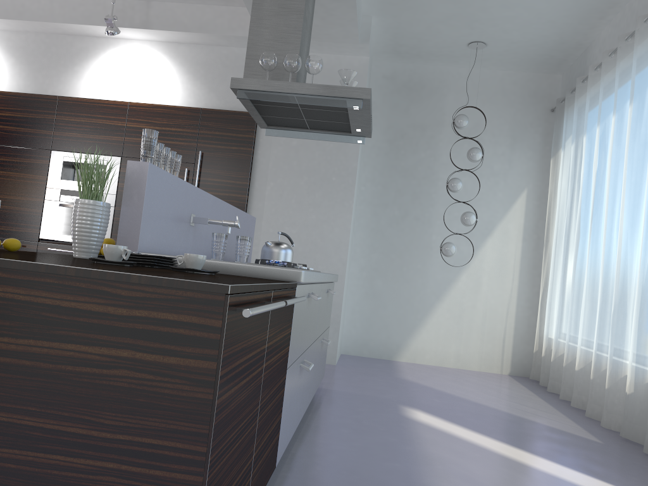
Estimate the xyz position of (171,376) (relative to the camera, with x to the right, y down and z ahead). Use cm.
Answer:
(-34, 30, 127)

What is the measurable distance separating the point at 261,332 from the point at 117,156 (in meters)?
4.89

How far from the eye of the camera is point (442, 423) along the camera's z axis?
147 inches

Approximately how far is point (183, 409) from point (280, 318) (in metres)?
0.77

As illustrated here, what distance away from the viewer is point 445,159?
21.6 ft

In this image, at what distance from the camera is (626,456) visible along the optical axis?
11.3ft

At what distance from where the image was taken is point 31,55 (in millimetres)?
6203

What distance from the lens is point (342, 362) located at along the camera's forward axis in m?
5.92

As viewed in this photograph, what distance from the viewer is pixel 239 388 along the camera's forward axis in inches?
58.0

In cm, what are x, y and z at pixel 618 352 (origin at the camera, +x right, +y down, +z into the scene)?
(214, 80, 408)

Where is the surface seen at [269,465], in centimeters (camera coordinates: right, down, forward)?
(-21, 84, 212)

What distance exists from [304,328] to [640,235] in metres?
2.72

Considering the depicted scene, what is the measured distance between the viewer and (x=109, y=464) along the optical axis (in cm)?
127

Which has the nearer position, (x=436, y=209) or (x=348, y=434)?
(x=348, y=434)

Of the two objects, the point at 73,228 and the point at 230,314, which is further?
the point at 73,228

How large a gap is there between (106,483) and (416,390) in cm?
385

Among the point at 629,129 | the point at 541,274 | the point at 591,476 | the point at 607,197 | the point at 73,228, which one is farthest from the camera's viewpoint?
the point at 541,274

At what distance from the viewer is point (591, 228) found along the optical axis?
15.8 ft

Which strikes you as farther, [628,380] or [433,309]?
[433,309]

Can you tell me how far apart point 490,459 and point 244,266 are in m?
1.79

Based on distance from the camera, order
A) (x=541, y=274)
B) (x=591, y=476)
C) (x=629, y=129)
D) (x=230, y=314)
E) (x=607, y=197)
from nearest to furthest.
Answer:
1. (x=230, y=314)
2. (x=591, y=476)
3. (x=629, y=129)
4. (x=607, y=197)
5. (x=541, y=274)

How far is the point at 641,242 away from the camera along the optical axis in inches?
157

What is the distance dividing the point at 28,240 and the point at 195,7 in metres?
3.02
